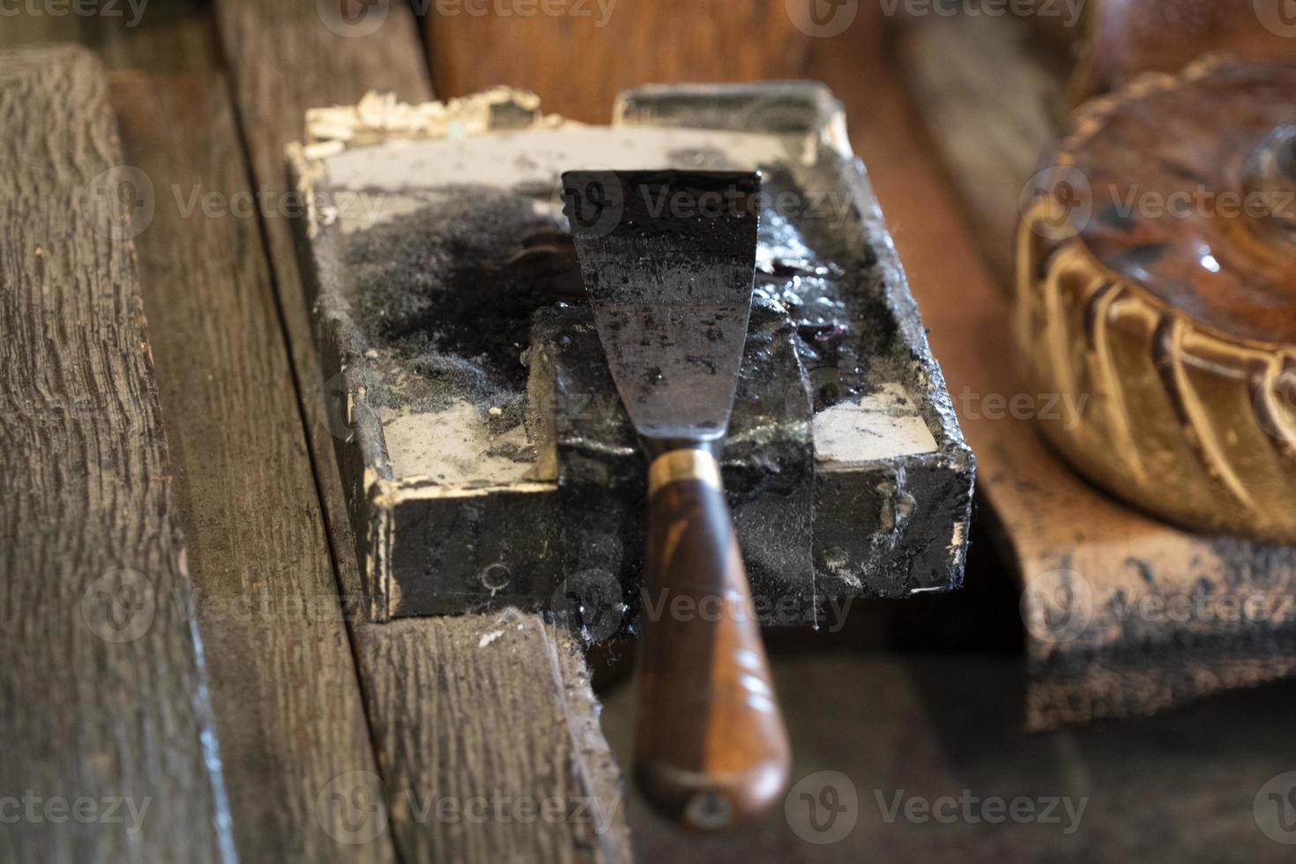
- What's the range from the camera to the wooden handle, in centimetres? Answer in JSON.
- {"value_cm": 49.0}
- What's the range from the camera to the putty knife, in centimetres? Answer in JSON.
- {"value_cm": 54.2}
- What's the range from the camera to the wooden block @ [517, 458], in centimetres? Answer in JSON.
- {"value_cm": 57.9}
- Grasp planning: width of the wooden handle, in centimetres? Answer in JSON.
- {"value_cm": 3.0}
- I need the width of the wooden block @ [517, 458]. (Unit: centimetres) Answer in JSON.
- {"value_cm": 16.4}
